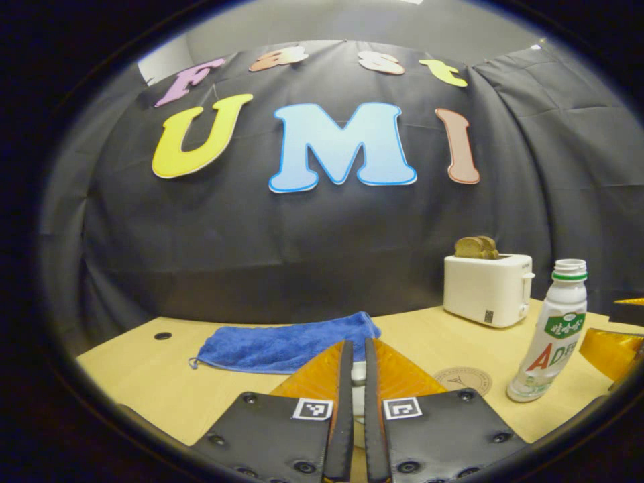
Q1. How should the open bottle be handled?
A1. Grip gently and keep upright.

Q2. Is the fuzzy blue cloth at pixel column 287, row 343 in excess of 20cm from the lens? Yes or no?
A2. Yes

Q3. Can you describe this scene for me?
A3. A gripper with orange and black fingers reaches over a light wooden table set with several household items. Large colorful letters hang on a black curtain behind it. The view is rounded with dark corners, as if through a fisheye lens.

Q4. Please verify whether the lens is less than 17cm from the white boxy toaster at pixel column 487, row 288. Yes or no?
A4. No

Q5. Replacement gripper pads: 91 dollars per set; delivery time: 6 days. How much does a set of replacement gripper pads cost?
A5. 91 dollars

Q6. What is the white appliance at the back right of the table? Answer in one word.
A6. Toaster

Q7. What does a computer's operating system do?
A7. It manages the hardware and lets other programs run.

